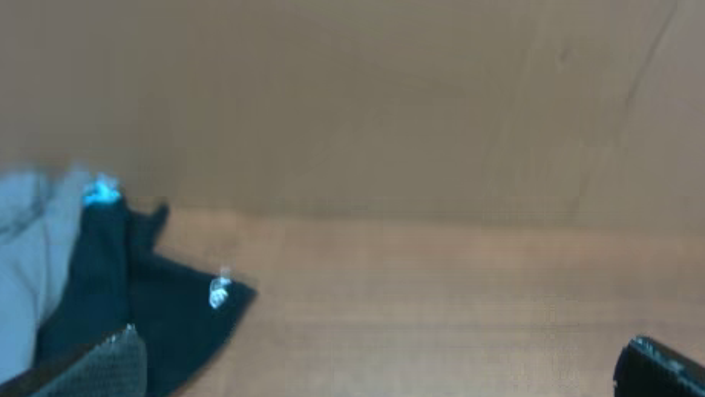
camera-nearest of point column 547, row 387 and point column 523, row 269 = point column 547, row 387
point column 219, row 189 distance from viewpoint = 59.8cm
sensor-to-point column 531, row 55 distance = 49.5cm
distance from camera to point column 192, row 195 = 60.4cm
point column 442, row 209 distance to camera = 63.1cm
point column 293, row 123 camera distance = 54.0cm
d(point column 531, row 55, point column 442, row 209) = 22.1cm
